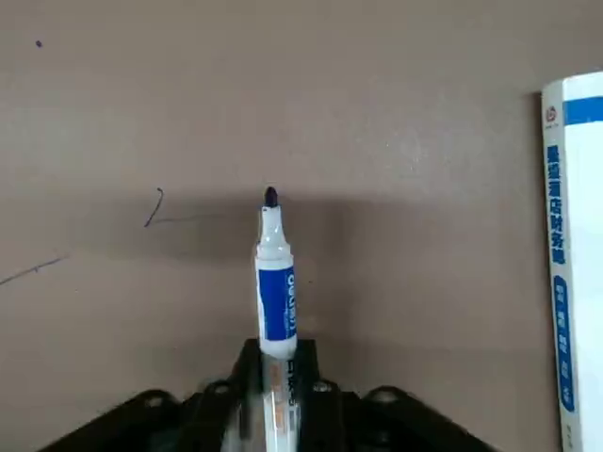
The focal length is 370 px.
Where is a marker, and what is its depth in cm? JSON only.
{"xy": [275, 278], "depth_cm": 13.3}
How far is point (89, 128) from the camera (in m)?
0.18
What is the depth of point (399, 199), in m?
0.16
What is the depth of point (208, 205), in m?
0.17
